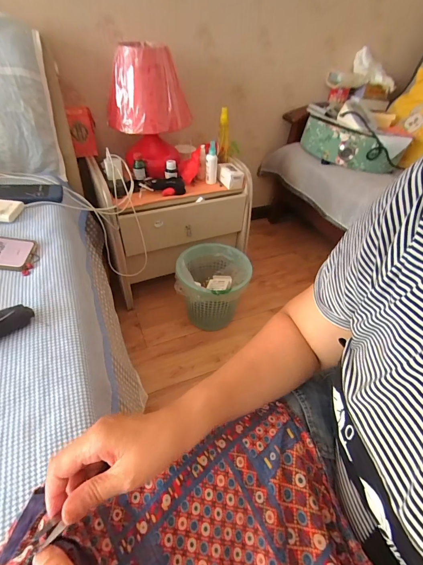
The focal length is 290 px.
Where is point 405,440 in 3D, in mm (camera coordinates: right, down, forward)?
(144, 117, 216)

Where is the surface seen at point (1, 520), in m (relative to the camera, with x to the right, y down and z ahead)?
(-0.203, 0.230, 0.282)

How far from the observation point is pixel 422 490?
0.200 metres

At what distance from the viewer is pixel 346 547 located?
0.303 m

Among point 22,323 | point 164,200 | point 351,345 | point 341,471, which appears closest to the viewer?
point 351,345

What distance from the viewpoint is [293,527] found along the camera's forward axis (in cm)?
30.7

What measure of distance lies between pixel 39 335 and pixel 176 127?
0.749 metres

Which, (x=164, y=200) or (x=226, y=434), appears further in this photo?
(x=164, y=200)

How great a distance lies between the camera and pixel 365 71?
1228 mm

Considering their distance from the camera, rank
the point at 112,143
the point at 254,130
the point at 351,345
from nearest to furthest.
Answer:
1. the point at 351,345
2. the point at 112,143
3. the point at 254,130

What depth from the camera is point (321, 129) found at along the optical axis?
3.595 feet

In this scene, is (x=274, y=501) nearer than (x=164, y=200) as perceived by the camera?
Yes

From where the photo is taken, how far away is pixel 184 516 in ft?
0.966

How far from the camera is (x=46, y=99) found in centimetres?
80.3

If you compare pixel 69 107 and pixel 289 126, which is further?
pixel 289 126

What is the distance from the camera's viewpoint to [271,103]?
1289 millimetres

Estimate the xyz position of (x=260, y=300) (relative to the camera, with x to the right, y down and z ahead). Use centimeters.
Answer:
(20.1, 7.3, 119.0)

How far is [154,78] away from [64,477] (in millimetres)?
928

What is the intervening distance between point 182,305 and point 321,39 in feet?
3.909

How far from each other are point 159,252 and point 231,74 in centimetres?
77.1

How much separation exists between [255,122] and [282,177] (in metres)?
0.291

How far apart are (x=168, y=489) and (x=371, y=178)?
114.4 centimetres

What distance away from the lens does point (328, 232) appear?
145.9 cm
